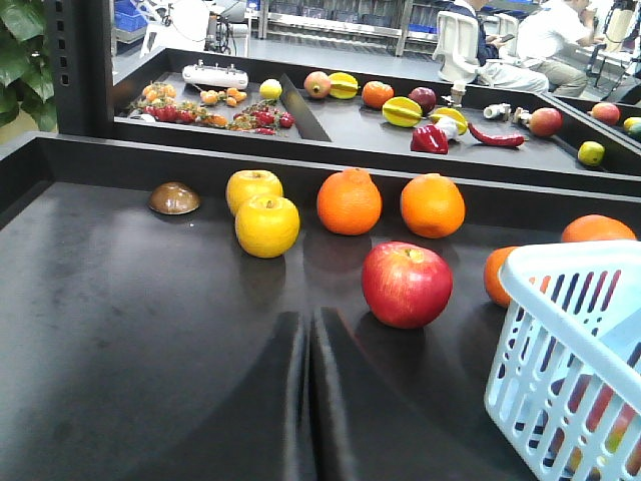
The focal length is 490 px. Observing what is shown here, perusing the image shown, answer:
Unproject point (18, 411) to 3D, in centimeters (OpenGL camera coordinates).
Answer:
(-22.3, -14.1, -37.9)

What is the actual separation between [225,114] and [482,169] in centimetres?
60.2

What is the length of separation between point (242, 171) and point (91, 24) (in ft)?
1.01

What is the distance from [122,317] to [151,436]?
0.15 metres

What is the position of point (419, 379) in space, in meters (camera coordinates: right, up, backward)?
(0.101, -0.146, -0.473)

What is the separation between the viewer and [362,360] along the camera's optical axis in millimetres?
93

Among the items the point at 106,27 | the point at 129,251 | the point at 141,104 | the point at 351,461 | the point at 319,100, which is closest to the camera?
the point at 351,461

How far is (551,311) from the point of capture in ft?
1.12

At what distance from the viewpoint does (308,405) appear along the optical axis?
103 mm

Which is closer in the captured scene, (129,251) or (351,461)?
(351,461)

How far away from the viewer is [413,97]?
55.49 inches

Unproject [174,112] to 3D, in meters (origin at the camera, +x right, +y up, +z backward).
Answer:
(-0.295, 0.241, -1.068)

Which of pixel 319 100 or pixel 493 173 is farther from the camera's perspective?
pixel 319 100

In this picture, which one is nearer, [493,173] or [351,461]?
[351,461]

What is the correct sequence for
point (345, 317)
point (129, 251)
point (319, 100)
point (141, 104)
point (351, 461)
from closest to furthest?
point (351, 461)
point (345, 317)
point (129, 251)
point (141, 104)
point (319, 100)

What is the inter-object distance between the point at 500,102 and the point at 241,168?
109.3 centimetres

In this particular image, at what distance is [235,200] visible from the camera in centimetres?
67.9

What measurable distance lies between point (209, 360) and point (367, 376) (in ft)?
1.30

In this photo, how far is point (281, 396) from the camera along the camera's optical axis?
0.08m

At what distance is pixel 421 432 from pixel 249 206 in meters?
0.56

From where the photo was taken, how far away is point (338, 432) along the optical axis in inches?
2.75

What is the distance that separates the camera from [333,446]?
6.9cm

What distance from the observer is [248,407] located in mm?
76
